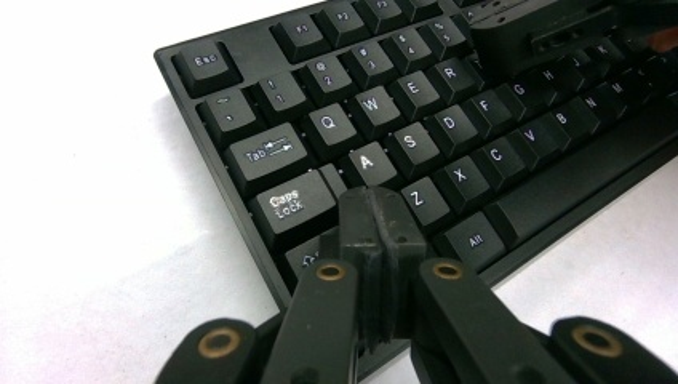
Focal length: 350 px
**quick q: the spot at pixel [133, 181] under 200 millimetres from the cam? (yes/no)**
Yes

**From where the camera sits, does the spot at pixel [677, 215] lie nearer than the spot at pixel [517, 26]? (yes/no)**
No

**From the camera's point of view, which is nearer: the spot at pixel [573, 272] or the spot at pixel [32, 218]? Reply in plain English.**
the spot at pixel [32, 218]

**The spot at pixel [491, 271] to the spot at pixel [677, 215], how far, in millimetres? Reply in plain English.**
Best guess: 111 millimetres.

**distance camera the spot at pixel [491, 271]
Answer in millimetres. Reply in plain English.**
Depth: 116 millimetres.

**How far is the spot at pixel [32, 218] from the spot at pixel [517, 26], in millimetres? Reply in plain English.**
About 178 millimetres.

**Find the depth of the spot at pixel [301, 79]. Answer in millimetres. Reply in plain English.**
Looks like 128 millimetres.

